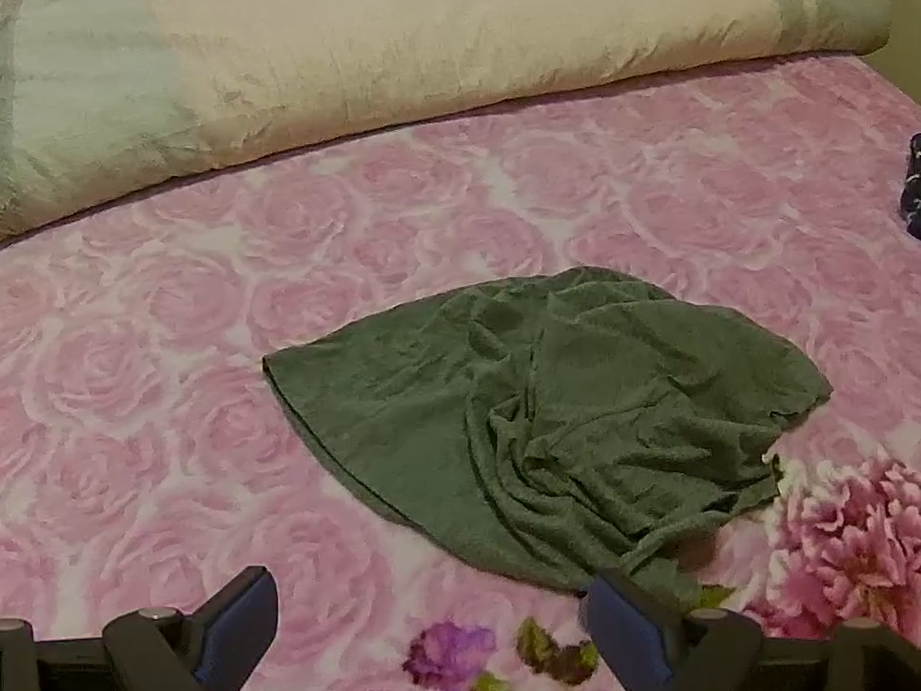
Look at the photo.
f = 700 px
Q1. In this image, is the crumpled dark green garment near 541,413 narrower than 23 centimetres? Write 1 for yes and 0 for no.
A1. 0

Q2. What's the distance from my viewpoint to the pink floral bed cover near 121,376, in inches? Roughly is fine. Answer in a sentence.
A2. The camera is separated from the pink floral bed cover near 121,376 by 22 inches.

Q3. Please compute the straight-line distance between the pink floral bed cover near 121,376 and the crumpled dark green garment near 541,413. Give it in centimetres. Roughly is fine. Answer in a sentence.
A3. distance from the pink floral bed cover near 121,376 to the crumpled dark green garment near 541,413 is roughly 36 centimetres

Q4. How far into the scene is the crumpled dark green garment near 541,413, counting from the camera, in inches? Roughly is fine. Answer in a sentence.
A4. The crumpled dark green garment near 541,413 sits 19 inches from the camera.

